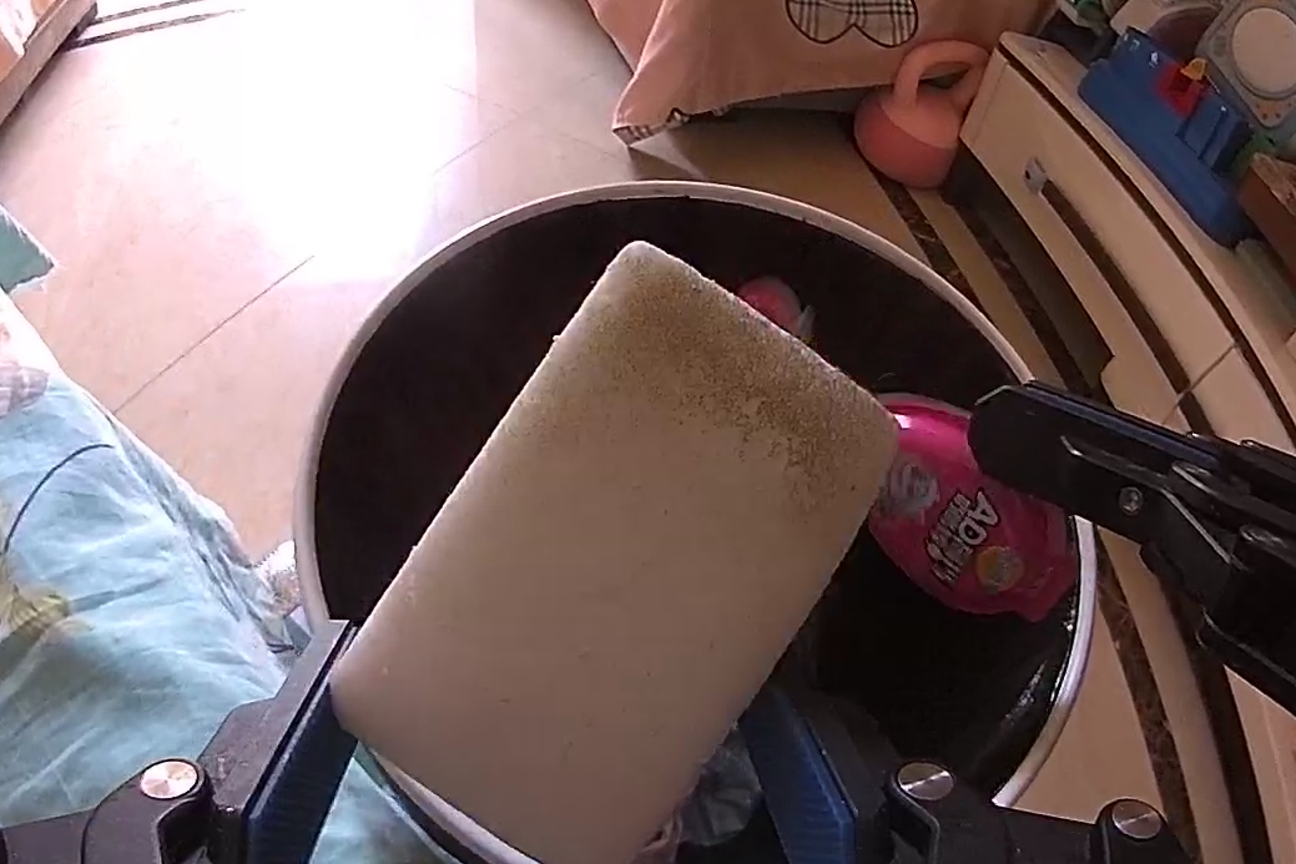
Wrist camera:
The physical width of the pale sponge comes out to 1.9 inches.
